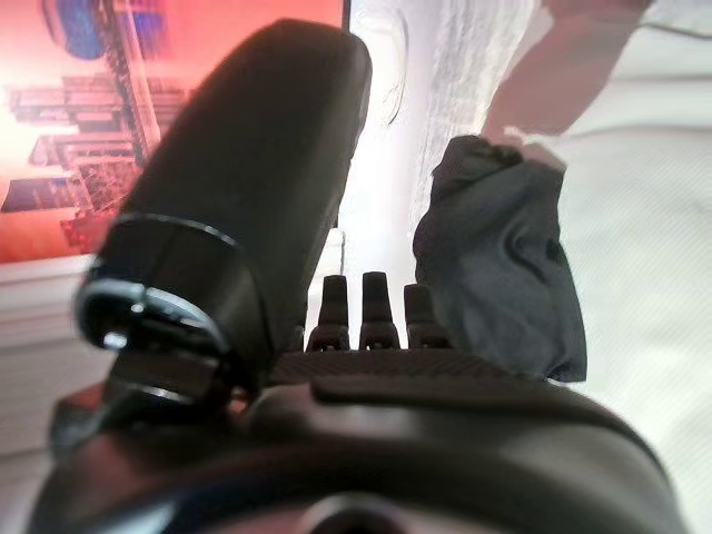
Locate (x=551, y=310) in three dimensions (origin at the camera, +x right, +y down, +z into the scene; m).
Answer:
(0.214, 0.046, 0.326)

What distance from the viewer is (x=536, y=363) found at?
33.2 centimetres

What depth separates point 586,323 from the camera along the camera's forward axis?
1.016 ft

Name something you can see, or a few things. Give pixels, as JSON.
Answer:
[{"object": "black cloth", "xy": [501, 256]}]

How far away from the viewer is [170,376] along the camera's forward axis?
5.2 centimetres

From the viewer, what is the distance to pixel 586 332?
0.31 meters

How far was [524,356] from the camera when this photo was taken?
0.34 metres

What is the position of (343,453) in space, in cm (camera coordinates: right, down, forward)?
(0.2, 2.7, 4.8)

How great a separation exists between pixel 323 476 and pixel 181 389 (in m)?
0.02

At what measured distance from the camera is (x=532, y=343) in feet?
1.09

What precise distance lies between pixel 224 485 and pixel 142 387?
1.8 centimetres

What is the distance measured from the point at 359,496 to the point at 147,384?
35 mm

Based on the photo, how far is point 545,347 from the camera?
327 millimetres

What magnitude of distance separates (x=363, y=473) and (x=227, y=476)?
0.02 m

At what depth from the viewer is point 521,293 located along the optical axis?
0.34 m
